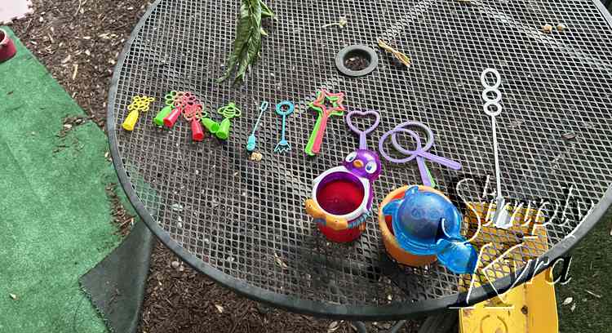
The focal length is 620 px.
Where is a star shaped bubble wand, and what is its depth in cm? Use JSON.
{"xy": [323, 117], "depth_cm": 119.9}
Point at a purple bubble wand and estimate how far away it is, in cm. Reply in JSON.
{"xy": [417, 152], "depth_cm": 114.1}
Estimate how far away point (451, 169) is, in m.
1.12
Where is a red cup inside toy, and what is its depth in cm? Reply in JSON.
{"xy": [340, 203], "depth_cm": 104.2}
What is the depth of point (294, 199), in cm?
110.7
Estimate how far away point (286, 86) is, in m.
1.26
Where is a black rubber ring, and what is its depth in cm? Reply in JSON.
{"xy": [357, 51], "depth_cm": 131.0}
